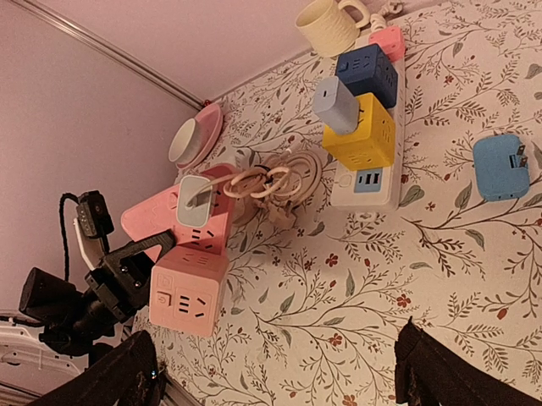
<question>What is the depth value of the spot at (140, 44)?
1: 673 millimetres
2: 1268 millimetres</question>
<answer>1: 673 millimetres</answer>
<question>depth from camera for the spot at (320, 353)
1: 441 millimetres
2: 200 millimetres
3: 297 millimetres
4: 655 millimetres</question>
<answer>3: 297 millimetres</answer>
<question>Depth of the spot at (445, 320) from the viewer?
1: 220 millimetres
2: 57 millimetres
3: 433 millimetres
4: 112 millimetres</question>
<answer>1: 220 millimetres</answer>
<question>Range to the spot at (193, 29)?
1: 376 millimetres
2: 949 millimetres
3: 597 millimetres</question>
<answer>3: 597 millimetres</answer>
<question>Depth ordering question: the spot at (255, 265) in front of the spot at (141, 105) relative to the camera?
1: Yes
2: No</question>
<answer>1: Yes</answer>
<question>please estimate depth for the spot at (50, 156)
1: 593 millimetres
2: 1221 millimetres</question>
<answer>1: 593 millimetres</answer>
